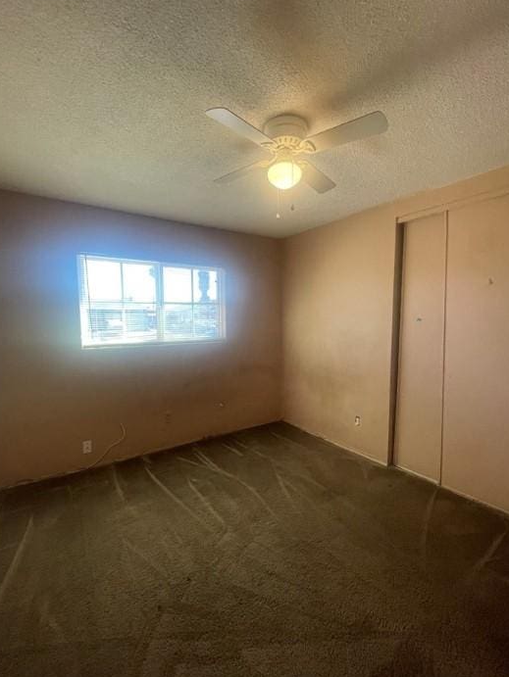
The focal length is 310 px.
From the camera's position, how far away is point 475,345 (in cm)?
244

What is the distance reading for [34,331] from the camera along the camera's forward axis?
2.68m

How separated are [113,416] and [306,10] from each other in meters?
3.16

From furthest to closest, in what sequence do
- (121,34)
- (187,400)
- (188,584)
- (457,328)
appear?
(187,400) → (457,328) → (188,584) → (121,34)

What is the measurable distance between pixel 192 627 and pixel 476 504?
2217mm

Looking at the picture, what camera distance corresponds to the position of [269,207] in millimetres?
2980

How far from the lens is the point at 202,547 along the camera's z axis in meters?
1.94

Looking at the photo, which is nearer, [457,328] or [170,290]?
[457,328]

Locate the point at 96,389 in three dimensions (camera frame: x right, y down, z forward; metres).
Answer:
(-1.51, 0.49, 2.98)

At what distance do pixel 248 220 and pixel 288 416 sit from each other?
8.35ft

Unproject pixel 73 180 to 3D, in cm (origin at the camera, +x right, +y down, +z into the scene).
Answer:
(-137, -119, 238)

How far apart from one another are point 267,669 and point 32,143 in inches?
115

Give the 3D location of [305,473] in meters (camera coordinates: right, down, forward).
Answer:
(0.47, 1.25, 2.87)

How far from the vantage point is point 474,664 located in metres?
1.27

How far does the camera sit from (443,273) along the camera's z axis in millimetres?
2627

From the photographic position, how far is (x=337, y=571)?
175 centimetres

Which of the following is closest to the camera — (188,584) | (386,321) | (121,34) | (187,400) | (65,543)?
(121,34)

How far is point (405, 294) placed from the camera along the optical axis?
2.92m

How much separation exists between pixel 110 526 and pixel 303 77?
2.84 m

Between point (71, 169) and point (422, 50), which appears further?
point (71, 169)

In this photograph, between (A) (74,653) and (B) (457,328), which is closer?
(A) (74,653)

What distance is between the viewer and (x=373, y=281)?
10.2 ft

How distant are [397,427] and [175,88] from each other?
306cm
